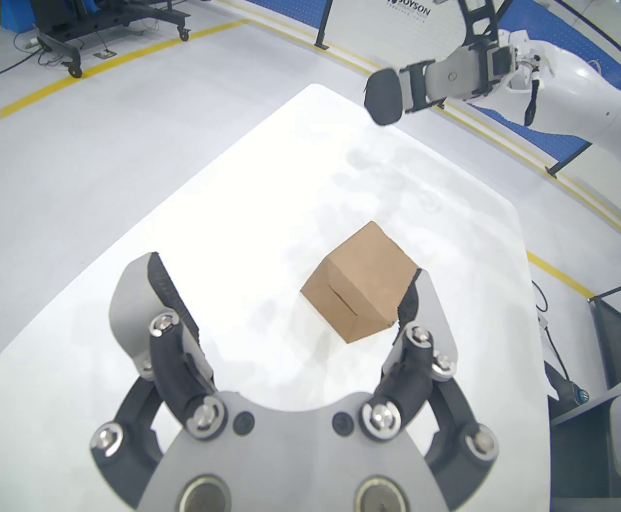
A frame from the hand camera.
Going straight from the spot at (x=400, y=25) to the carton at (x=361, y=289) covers 120.1 inches.
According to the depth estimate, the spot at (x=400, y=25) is 80.4 inches from the camera.
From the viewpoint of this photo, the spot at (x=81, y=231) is 33.0 inches away.
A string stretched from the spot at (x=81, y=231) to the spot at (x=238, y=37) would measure 93.0 inches.
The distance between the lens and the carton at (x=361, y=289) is 7.9 inches.
